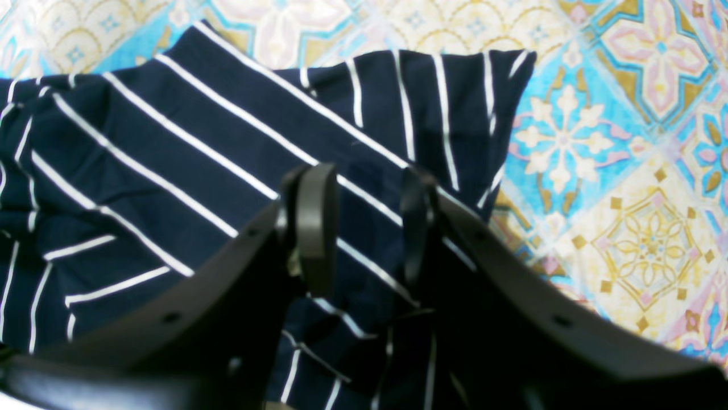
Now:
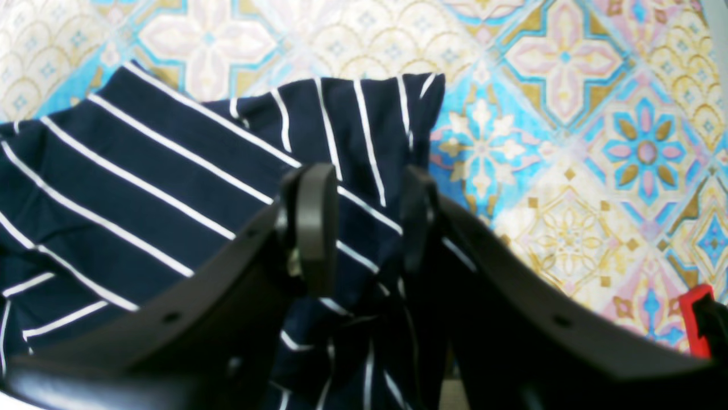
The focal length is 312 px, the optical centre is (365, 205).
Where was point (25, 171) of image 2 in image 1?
[85, 128]
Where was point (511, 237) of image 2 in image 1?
[587, 239]
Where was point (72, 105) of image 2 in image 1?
[138, 63]
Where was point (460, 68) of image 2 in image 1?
[549, 48]
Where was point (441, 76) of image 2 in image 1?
[533, 54]
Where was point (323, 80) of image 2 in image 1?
[401, 52]
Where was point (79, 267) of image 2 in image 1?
[145, 232]
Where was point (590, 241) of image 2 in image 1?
[673, 250]
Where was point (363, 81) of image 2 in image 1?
[444, 56]
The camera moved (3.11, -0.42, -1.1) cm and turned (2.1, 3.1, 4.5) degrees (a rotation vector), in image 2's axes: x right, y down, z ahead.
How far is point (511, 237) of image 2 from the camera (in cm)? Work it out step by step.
In image 1: (587, 239)
Lens distortion: small
Without the rotation = (587, 239) rotated by (-2.1, -3.1, -4.5) degrees = (566, 233)
Disparity in x = 566 - 511 = 55 px
Pixels from centre = 566 - 365 = 201 px
Depth = (focal length × move right - pixels from centre × move ahead) / disparity = (312 × 3.11 - 201 × (-1.1)) / 55 = (970.32 - (-221.1)) / 55 = 1191.42 / 55 = 21.7 cm
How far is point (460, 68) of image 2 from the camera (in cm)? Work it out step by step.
In image 1: (549, 48)
Lens distortion: small
Without the rotation = (549, 48) rotated by (-2.1, -3.1, -4.5) degrees = (512, 54)
Disparity in x = 512 - 460 = 52 px
Pixels from centre = 512 - 365 = 147 px
Depth = (focal length × move right - pixels from centre × move ahead) / disparity = (312 × 3.11 - 147 × (-1.1)) / 52 = (970.32 - (-161.7)) / 52 = 1132.02 / 52 = 21.8 cm
